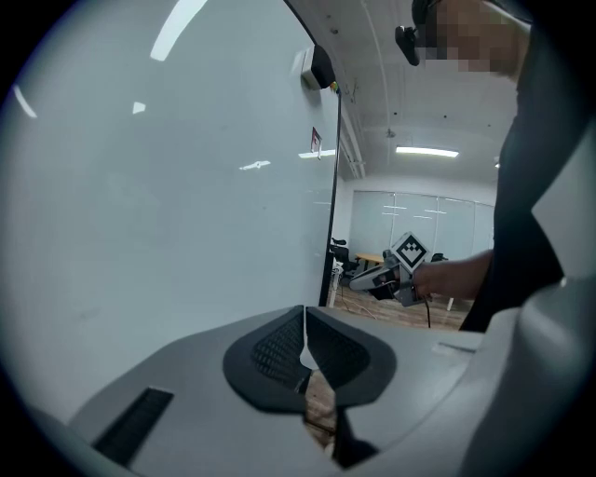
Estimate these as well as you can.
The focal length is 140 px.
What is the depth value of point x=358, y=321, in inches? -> Approximately 3.0 inches.
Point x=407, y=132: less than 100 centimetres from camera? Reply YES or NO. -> NO
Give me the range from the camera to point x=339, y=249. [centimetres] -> That's 284.2 centimetres.
